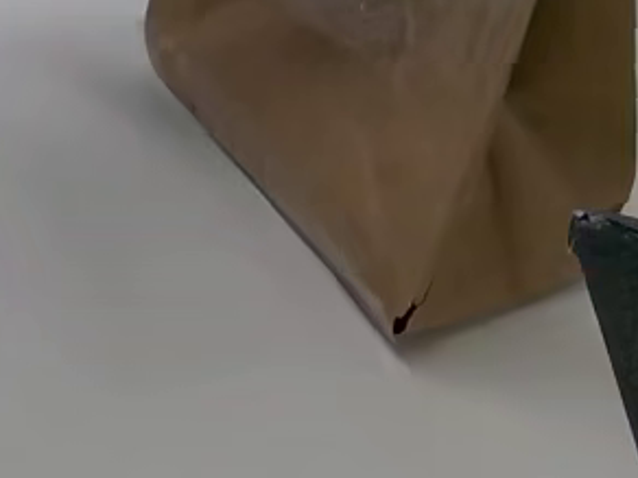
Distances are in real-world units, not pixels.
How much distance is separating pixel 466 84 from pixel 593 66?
0.146 feet

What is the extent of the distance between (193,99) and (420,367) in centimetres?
15.5

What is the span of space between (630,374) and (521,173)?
19.7 cm

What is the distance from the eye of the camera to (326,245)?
0.32 metres

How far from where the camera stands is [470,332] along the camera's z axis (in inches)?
12.51

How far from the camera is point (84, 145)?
0.36m

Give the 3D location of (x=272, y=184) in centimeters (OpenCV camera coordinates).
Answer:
(-1.9, -2.1, 34.1)

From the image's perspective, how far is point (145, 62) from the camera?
1.362ft

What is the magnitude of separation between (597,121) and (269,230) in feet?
0.41

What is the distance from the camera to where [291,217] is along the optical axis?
0.34m

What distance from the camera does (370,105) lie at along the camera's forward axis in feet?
0.97

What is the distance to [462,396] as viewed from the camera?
0.29 metres

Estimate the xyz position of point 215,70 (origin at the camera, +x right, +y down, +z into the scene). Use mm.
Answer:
(-43, -70, 354)

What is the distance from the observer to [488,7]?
0.26 metres

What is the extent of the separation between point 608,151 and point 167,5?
0.616 feet

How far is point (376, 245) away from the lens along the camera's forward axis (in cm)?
29.6

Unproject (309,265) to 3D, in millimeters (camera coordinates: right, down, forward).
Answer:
(-4, 10, 329)
